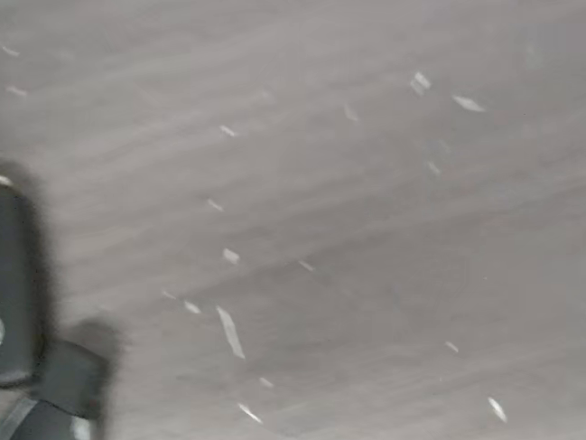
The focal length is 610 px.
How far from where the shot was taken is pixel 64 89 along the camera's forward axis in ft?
0.764

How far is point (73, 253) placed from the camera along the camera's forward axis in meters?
0.219

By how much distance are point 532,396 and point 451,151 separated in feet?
0.268

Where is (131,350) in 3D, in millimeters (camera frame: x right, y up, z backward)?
(-56, -43, -209)

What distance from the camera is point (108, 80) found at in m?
0.232

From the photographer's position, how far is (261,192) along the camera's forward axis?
217mm

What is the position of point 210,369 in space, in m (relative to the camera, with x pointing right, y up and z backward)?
(-0.028, -0.049, -0.205)

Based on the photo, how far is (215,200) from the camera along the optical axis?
21.8 cm

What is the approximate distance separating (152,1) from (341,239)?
0.348 ft

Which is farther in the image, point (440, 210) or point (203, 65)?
point (203, 65)

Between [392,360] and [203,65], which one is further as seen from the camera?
[203,65]

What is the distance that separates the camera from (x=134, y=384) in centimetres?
20.7

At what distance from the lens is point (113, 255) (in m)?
0.218

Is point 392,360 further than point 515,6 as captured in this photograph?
No

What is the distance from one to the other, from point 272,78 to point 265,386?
0.101 metres

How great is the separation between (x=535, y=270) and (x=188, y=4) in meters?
0.150

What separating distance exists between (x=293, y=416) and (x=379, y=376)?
32 mm

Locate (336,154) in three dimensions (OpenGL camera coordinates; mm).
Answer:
(15, 20, -217)

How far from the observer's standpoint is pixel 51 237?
221 mm

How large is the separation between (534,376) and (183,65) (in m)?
0.158

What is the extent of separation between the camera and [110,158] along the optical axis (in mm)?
225
